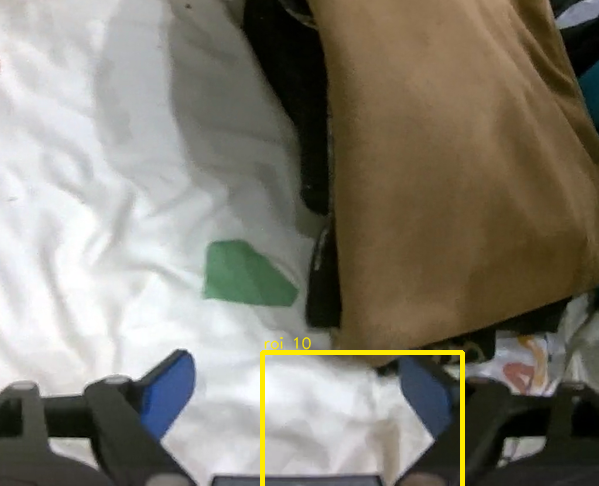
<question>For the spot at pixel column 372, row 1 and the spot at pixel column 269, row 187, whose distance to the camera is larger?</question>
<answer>the spot at pixel column 269, row 187</answer>
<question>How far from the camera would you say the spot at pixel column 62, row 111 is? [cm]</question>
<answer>roughly 22.4 cm</answer>
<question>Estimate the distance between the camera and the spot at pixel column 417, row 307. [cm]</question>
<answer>roughly 21.3 cm</answer>
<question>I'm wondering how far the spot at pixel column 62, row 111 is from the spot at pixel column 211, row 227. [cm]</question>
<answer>roughly 11.9 cm</answer>
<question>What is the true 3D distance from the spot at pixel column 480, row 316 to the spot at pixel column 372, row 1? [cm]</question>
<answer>roughly 18.1 cm</answer>
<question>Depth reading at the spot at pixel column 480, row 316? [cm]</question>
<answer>roughly 22.9 cm</answer>
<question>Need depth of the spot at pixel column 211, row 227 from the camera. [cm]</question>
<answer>roughly 23.2 cm</answer>
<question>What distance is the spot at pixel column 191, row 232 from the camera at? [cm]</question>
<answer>roughly 23.0 cm</answer>
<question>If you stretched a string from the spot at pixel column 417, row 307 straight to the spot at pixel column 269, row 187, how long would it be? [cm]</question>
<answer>roughly 10.6 cm</answer>
